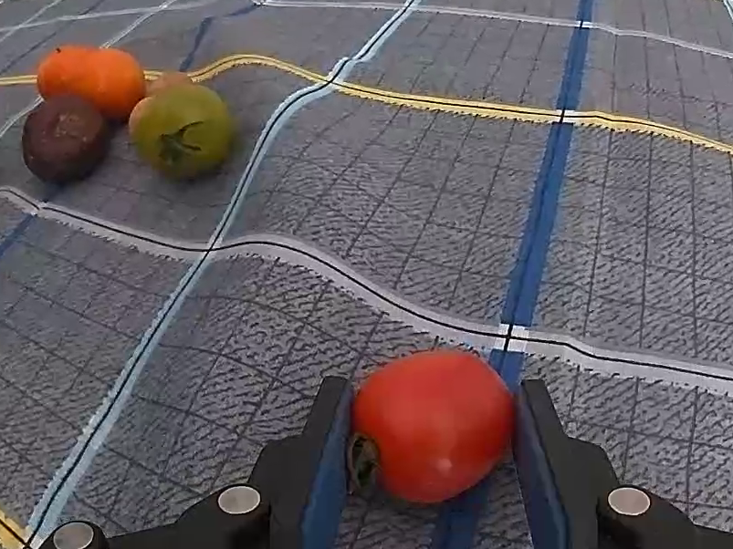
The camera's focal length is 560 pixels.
Prompt: To shift a digital zoom from framing the red tomato at column 435, row 413 to framing the dark brown fruit at column 65, row 133, which horizontal direction must the view pan in the image, left or right? Return JSON.
Response: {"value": "left"}

Prompt: To approach the red tomato at column 435, row 413 from the side away from the dark brown fruit at column 65, row 133, do I come in from the right or left, in the camera view? Return JSON.
Response: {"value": "right"}

Prompt: Would it be incorrect to say the red tomato at column 435, row 413 sits farther from the lens than the dark brown fruit at column 65, row 133? Return JSON.
Response: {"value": "yes"}

